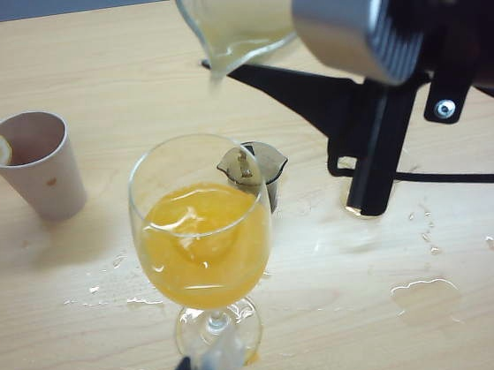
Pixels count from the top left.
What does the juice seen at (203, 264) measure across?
2.8 inches
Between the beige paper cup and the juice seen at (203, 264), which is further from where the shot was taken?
The beige paper cup
